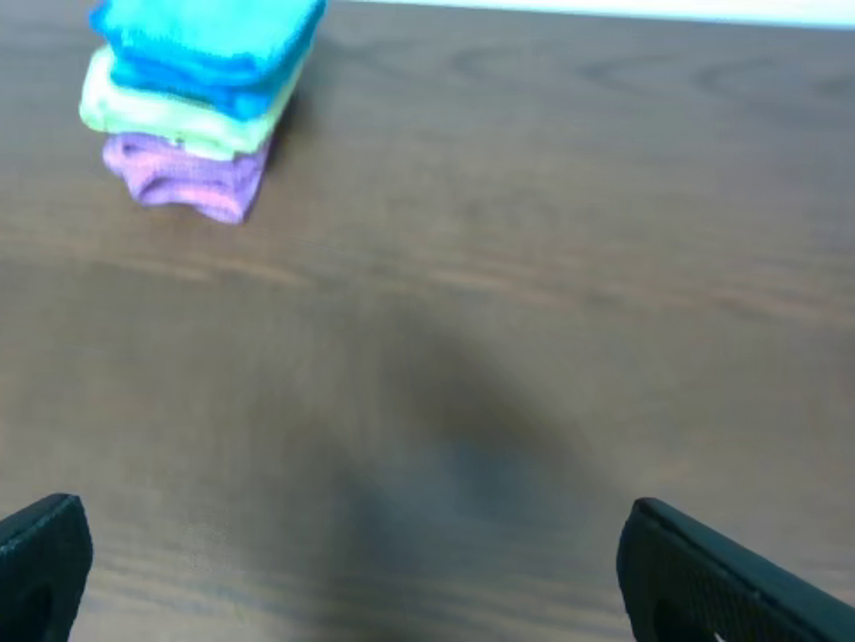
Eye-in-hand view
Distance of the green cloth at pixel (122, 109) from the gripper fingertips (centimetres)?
around 33.1 cm
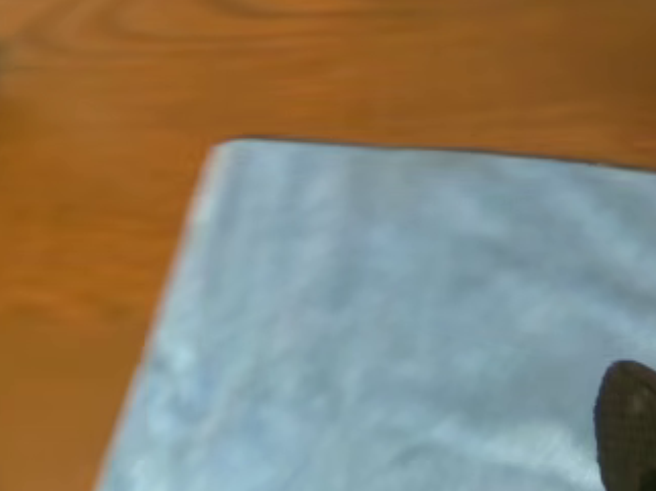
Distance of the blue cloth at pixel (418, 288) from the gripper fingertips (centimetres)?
around 27.2 cm
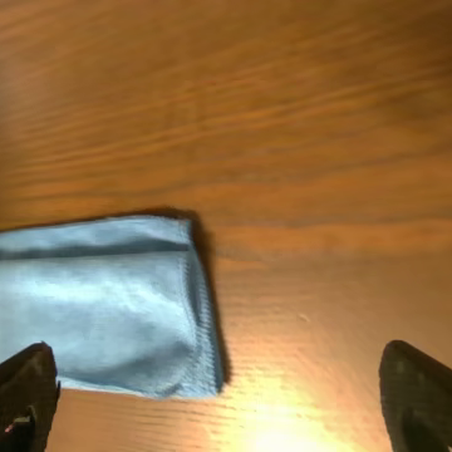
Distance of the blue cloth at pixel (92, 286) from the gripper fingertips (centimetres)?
around 20.7 cm
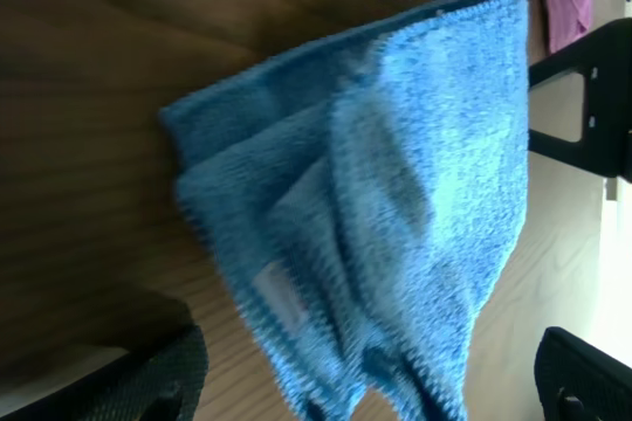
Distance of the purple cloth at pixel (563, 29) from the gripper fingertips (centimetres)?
around 42.9 cm
